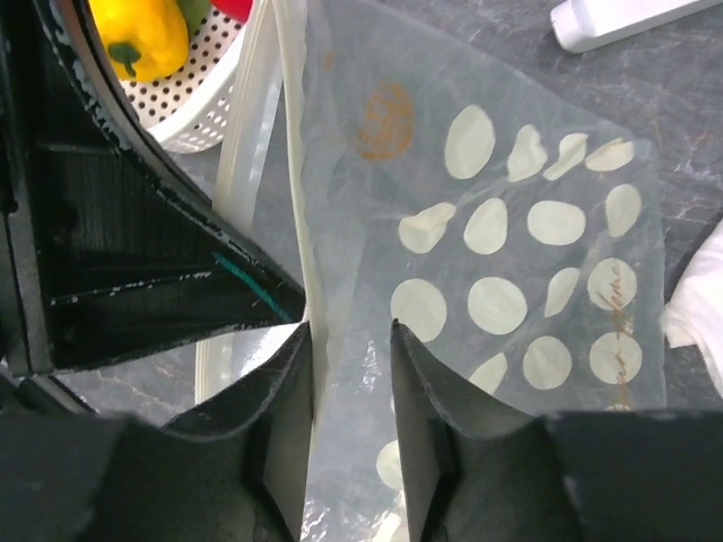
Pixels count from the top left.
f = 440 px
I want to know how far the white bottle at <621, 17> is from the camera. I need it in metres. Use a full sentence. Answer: Looking through the camera, the white bottle at <621, 17> is about 0.285 m away.
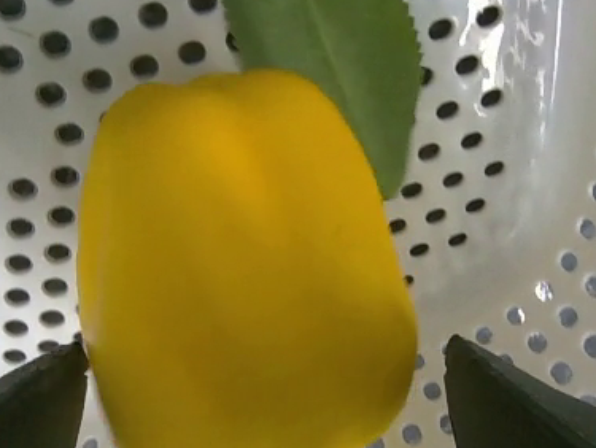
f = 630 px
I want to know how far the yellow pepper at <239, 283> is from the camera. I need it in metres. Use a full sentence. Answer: Looking through the camera, the yellow pepper at <239, 283> is about 0.114 m away.
